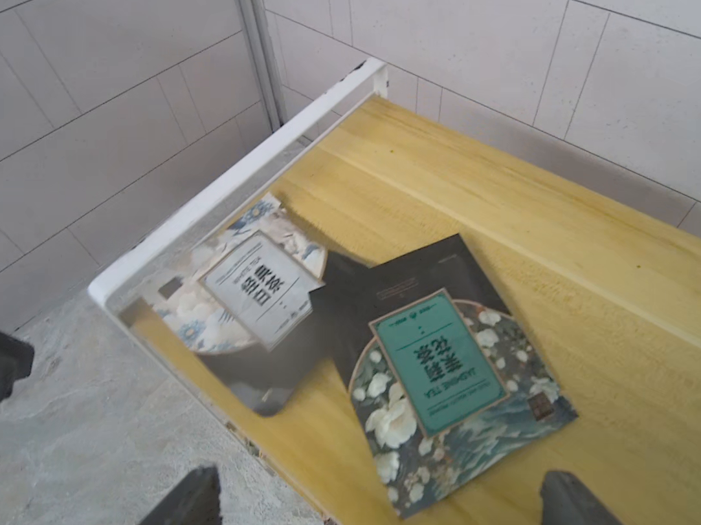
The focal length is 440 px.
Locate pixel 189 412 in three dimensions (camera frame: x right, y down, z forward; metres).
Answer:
(-0.188, 0.164, 0.540)

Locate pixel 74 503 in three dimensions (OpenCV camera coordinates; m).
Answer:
(-0.295, 0.240, 0.501)

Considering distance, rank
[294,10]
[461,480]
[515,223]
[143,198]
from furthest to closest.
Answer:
1. [143,198]
2. [294,10]
3. [515,223]
4. [461,480]

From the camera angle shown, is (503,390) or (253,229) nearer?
(503,390)

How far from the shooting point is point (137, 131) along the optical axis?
26.27 inches

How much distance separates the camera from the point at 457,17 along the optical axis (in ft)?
1.478

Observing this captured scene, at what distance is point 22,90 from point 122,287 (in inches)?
19.83

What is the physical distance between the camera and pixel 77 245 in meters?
0.695

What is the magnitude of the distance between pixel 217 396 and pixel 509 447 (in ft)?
0.379

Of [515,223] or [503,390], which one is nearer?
[503,390]

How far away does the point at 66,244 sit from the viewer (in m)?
0.681

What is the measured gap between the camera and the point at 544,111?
447mm

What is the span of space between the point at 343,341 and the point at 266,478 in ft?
1.216

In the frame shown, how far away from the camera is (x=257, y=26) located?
2.266 feet

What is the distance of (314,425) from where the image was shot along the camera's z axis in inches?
6.83

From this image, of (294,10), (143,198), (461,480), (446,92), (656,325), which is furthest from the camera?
(143,198)

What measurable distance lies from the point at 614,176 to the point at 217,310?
16.72 inches

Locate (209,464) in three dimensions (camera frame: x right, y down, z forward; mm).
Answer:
(-153, 207, 504)

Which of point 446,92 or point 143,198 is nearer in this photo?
point 446,92

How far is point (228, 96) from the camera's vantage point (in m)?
0.742

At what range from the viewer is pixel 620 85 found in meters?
0.376

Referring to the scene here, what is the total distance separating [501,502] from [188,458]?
445 mm

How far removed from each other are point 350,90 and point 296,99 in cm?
56.1
